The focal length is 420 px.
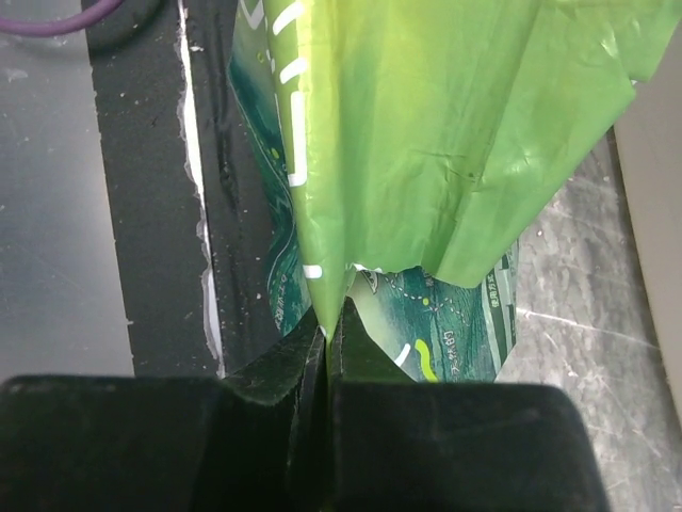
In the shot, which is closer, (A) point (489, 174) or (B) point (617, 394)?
(A) point (489, 174)

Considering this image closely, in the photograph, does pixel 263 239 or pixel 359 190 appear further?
pixel 263 239

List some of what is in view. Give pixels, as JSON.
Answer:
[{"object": "film", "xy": [447, 139]}]

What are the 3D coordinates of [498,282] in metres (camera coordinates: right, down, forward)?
(0.064, 0.012, 0.179)

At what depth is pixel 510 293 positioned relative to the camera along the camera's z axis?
0.611 ft

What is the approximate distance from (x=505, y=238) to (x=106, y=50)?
0.255m

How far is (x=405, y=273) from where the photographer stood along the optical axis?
163 millimetres

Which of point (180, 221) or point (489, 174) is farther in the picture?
point (180, 221)

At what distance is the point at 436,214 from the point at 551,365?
23.1 centimetres

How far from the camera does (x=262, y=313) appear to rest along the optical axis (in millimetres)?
275

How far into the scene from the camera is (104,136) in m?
0.251

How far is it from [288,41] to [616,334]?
1.112 ft

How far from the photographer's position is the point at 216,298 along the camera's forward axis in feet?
0.881

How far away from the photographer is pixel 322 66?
0.318 feet

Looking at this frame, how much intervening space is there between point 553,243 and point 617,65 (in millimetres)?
214

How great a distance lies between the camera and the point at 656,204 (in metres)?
0.289

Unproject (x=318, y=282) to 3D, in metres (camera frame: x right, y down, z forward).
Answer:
(-0.008, 0.007, 0.108)

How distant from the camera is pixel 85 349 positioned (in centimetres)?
25.5
